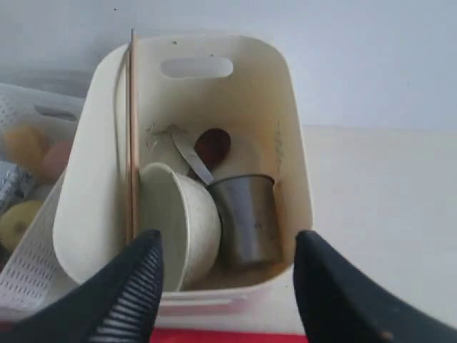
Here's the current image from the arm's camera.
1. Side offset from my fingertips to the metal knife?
0.041m to the left
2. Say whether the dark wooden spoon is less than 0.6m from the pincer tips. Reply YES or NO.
YES
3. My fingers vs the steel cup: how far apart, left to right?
0.020m to the right
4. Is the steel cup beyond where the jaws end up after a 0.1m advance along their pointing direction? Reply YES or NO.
YES
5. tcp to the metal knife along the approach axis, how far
roughly 0.294m
